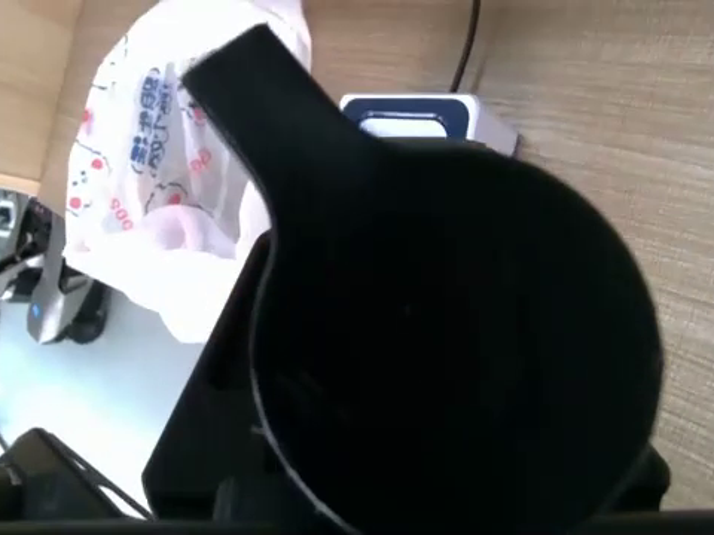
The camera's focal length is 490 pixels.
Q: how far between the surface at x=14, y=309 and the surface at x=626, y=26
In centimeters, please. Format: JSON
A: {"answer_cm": 281.3}
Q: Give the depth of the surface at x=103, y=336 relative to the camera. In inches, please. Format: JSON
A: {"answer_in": 73.9}
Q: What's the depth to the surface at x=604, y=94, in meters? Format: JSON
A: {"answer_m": 0.291}
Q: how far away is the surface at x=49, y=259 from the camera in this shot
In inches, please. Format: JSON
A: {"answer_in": 76.3}
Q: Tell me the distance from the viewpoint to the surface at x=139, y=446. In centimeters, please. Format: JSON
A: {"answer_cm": 165.0}
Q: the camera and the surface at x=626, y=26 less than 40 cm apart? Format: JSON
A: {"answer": true}
